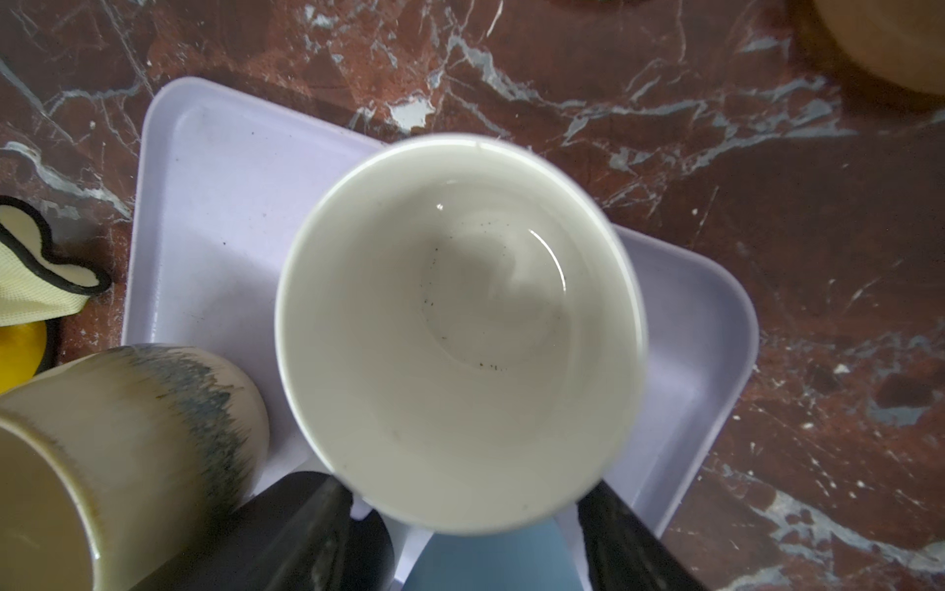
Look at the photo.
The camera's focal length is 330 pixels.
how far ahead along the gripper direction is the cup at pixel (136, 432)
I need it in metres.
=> Approx. 0.032 metres.
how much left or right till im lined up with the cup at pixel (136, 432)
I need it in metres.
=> 0.123 metres left or so.
